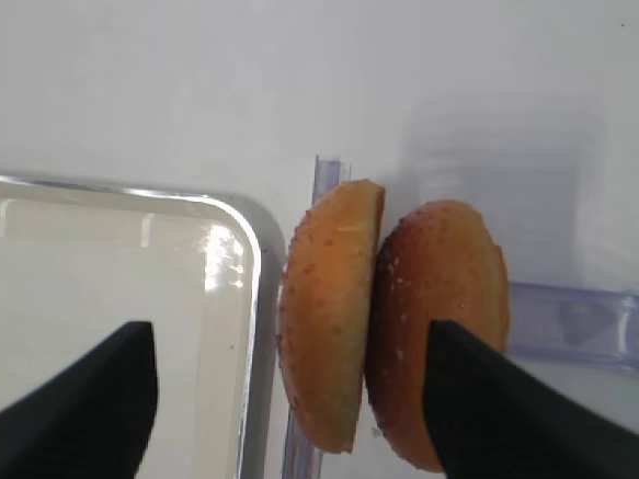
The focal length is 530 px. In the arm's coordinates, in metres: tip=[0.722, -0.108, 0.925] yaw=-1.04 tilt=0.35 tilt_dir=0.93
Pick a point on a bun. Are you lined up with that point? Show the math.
Bun: at (326, 287)
Where the gripper would land: (303, 330)
Error right in the picture ≈ 0.006 m
Error up in the picture ≈ 0.012 m
Picture right, in the arm's axes = (cos(yaw), sin(yaw)) = (cos(-1.04), sin(-1.04)) = (0.506, -0.862)
Picture up, in the arm's axes = (-sin(yaw), cos(yaw)) = (0.862, 0.506)
Move = error right × picture right + error up × picture up = 0.006 × (0.506, -0.862) + 0.012 × (0.862, 0.506) = (0.013, 0.001) m
New position = tip + move = (0.722, -0.108) + (0.013, 0.001) = (0.735, -0.107) m
Length of the move = √(0.013² + 0.001²) = 0.013 m
Lined up (within 0.02 m)? 0.013 < 0.02, so yes
